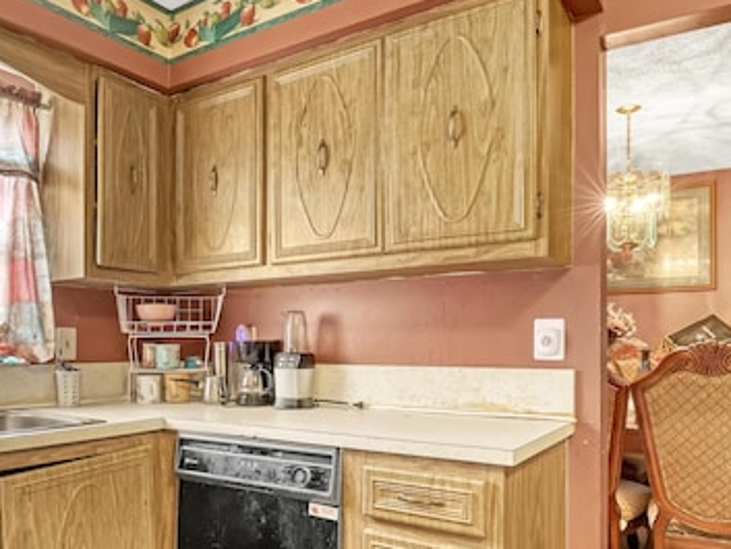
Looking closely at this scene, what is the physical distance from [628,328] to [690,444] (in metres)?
0.78

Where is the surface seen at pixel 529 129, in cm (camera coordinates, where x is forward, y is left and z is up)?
(190, -44, 39)

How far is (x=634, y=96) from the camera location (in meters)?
3.73

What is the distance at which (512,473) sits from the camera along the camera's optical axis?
155 cm

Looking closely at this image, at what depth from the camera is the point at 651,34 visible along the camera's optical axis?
213 cm

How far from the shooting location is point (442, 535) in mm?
1577

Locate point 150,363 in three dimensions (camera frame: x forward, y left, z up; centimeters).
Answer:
(264, 93, -38)

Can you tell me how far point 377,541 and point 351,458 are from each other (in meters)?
0.22

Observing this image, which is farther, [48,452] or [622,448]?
[622,448]

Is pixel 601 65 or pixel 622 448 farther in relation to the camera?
pixel 622 448

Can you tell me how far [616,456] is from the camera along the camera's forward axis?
2.67 m

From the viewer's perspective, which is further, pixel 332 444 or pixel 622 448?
pixel 622 448

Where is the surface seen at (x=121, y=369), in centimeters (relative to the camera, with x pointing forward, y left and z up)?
(259, 104, -40)

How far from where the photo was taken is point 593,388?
6.62 ft

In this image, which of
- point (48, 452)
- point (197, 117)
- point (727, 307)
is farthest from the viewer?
point (727, 307)

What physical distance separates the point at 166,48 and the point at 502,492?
7.13 feet

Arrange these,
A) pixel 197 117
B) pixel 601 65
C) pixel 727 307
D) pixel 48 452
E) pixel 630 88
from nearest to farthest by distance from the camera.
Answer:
pixel 48 452, pixel 601 65, pixel 197 117, pixel 630 88, pixel 727 307

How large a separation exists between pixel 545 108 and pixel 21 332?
1923mm

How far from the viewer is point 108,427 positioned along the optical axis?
182 cm

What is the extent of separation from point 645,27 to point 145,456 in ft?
6.54

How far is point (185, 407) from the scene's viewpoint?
7.70 feet

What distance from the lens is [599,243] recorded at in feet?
6.78

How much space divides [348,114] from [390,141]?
0.64 ft
